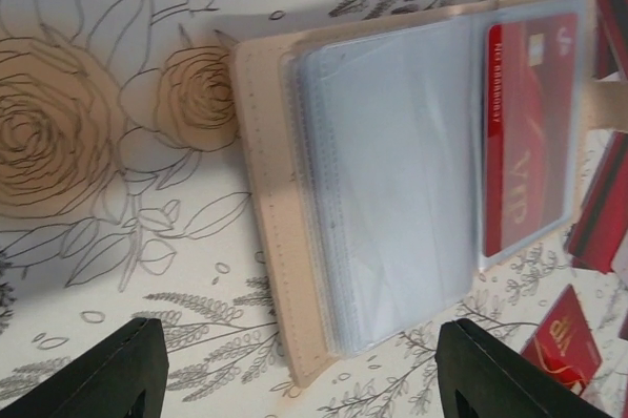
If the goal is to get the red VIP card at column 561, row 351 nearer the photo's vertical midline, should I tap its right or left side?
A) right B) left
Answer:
A
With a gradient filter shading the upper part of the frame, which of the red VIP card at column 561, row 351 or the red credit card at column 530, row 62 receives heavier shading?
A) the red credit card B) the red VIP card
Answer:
A
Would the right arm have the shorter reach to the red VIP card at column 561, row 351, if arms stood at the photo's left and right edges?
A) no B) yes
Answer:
B
